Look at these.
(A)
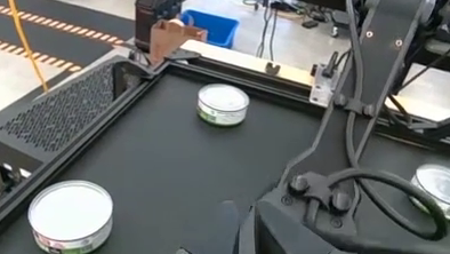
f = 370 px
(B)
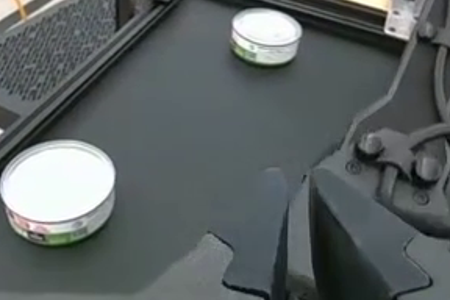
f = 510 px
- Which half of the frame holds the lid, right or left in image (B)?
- left
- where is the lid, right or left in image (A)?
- left
